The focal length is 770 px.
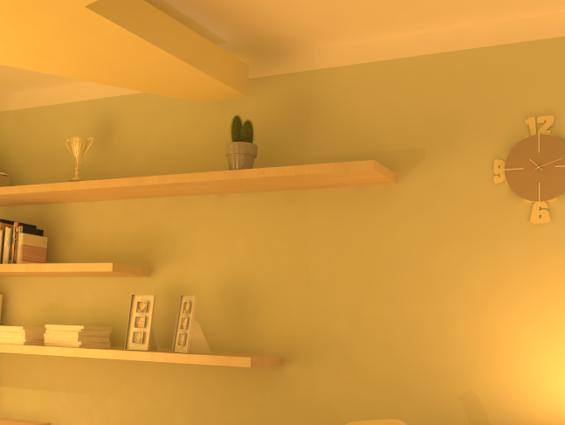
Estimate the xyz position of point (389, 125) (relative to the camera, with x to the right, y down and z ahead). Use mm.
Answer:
(467, -380, 3408)

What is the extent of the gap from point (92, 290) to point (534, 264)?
2.21m

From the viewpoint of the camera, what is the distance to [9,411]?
4.13m

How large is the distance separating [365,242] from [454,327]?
0.53 metres

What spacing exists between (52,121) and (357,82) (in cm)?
181

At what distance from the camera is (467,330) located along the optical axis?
3113 millimetres

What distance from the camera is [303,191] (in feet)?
11.6

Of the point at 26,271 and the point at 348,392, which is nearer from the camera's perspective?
the point at 348,392

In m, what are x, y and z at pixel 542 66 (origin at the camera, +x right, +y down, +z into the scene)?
(1.05, -0.59, 3.15)

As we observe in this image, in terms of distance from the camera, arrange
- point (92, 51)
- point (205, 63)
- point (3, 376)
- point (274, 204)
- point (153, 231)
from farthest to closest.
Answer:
1. point (3, 376)
2. point (153, 231)
3. point (274, 204)
4. point (205, 63)
5. point (92, 51)

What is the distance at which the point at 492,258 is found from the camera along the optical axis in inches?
123

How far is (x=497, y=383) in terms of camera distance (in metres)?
3.03

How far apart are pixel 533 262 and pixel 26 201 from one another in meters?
2.64

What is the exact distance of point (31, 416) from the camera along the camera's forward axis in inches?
160

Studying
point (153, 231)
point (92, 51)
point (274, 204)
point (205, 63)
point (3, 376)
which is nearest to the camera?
point (92, 51)

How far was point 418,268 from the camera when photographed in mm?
3245

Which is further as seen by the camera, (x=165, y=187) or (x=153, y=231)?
(x=153, y=231)

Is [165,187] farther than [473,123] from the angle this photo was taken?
Yes

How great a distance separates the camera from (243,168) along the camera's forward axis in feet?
11.3

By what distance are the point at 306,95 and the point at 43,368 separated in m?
2.00

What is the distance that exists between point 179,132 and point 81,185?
0.55 meters

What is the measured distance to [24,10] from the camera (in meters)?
2.71

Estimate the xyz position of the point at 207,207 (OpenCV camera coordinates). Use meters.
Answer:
(-0.37, -0.02, 3.77)
